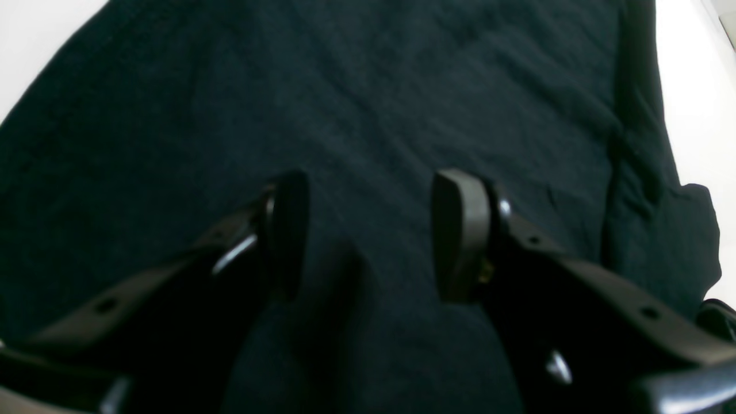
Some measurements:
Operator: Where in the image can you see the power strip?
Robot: not in frame
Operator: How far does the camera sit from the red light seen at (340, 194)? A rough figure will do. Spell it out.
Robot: not in the image
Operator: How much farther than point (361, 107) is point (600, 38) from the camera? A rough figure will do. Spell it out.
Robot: four inches
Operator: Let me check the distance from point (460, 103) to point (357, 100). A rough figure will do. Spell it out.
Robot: three inches
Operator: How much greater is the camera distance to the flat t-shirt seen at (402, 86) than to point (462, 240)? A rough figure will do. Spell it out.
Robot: four inches
